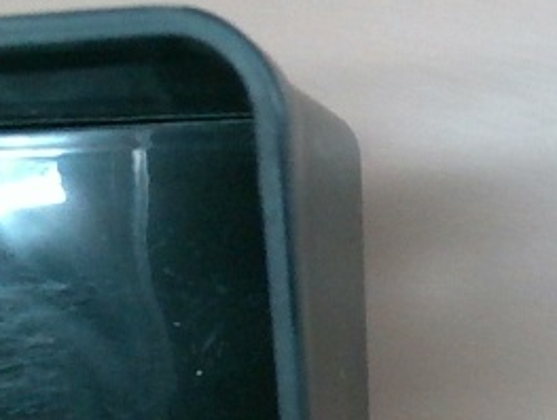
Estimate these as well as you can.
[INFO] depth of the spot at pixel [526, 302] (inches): 10.4
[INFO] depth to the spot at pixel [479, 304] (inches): 10.6
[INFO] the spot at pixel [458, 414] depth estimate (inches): 10.7
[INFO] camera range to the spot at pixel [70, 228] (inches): 9.3
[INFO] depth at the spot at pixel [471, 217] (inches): 10.5
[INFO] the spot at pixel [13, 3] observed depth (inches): 11.8
